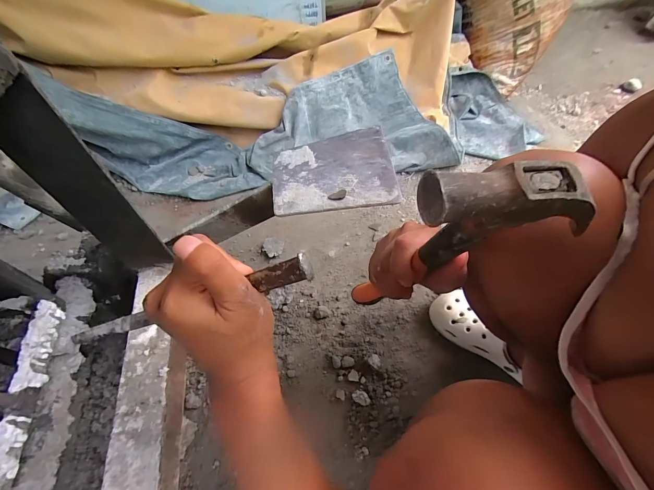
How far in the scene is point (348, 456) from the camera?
0.479m

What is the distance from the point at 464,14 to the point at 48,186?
1175 mm

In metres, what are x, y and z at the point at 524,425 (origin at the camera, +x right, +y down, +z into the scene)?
(0.126, 0.115, 0.196)

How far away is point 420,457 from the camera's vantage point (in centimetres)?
16.6

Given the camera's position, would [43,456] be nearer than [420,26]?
Yes

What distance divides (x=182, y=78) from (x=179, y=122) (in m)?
0.112

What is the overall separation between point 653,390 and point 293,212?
318 millimetres

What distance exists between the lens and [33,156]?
260 mm

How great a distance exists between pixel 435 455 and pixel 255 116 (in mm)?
843

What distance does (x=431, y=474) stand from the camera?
0.156 meters

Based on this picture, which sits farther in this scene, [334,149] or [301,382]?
[301,382]

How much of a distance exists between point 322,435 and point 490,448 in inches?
15.35

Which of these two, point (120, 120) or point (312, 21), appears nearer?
point (120, 120)

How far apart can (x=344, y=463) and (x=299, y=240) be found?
0.444 meters

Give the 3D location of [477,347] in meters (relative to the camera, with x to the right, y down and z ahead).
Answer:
(0.262, 0.179, 0.533)

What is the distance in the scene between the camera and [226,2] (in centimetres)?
82.2

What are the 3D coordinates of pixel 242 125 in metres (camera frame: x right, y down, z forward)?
(-0.231, -0.324, 0.835)

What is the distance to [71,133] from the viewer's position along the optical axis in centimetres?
25.0

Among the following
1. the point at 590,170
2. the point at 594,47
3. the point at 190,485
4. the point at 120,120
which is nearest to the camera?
the point at 590,170

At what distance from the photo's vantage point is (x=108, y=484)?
283 millimetres

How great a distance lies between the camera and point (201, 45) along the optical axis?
0.781 metres

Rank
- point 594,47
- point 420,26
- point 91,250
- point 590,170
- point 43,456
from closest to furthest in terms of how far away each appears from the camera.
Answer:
1. point 590,170
2. point 43,456
3. point 91,250
4. point 420,26
5. point 594,47

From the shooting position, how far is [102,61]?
30.21 inches
